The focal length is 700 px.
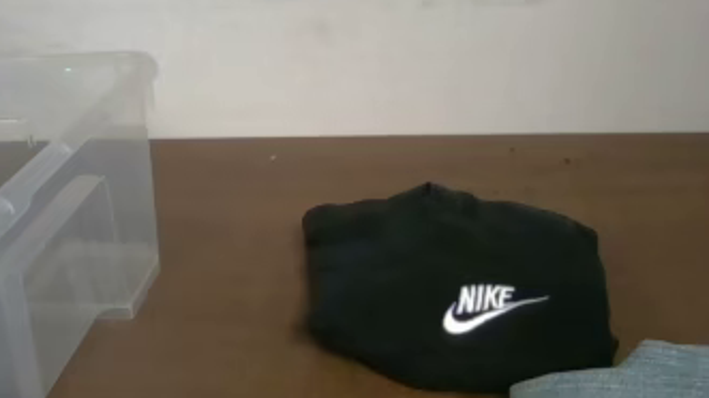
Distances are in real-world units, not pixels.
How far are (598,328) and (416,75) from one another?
30.4 centimetres

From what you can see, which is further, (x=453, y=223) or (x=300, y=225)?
(x=300, y=225)

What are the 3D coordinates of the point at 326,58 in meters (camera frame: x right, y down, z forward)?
(-0.025, -0.118, 0.587)

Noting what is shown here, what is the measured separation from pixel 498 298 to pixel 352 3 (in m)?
0.30

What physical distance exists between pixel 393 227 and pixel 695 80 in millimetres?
305

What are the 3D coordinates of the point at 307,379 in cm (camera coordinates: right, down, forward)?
(-2.5, 9.3, 35.7)

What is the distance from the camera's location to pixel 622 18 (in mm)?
556

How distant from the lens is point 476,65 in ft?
1.91

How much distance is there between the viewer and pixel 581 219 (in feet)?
1.61

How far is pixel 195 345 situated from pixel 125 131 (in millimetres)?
125

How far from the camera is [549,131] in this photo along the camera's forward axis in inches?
23.98

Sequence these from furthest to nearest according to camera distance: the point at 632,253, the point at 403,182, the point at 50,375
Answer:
the point at 403,182, the point at 632,253, the point at 50,375

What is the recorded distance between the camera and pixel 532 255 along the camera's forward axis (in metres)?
0.39

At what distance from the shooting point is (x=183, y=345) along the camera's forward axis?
15.05 inches

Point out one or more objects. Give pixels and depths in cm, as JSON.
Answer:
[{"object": "black Nike cap", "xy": [457, 289], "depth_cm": 36.4}]

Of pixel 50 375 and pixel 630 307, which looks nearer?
pixel 50 375

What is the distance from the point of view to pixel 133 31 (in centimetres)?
58.6

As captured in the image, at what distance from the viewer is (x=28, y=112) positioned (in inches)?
15.47
